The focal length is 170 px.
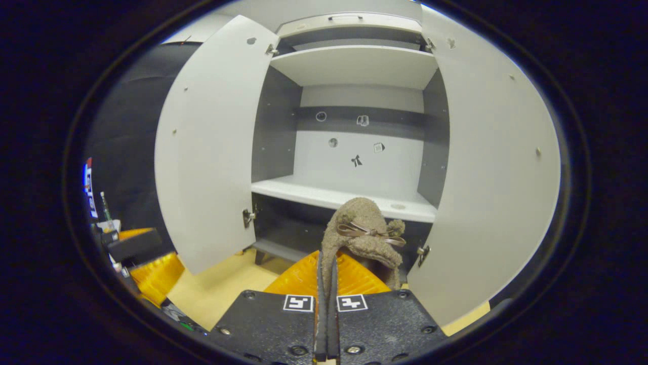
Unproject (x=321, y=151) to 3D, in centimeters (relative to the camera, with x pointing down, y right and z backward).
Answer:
(-15.5, -1.4, -61.2)

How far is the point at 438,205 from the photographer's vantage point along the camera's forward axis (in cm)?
30.8

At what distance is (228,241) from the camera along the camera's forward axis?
0.346 m

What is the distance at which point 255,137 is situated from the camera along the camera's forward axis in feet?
1.317

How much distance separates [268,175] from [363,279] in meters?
0.481

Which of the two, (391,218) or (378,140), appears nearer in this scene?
(391,218)

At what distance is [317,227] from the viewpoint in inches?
23.07

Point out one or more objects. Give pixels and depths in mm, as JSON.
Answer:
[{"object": "ribbon bow", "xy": [362, 230], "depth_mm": 139}]

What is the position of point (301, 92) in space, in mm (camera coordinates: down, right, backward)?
(-452, -102, -573)

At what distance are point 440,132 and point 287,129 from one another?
50.0 centimetres

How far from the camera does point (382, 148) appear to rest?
53.3cm

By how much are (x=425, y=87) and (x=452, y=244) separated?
551mm

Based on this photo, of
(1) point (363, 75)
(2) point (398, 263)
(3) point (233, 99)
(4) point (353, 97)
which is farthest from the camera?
(4) point (353, 97)

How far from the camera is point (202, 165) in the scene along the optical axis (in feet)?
0.837

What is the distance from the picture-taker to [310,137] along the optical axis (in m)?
0.614

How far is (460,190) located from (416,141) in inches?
14.41

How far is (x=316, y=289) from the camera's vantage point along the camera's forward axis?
82 mm

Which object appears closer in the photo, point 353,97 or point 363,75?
point 363,75
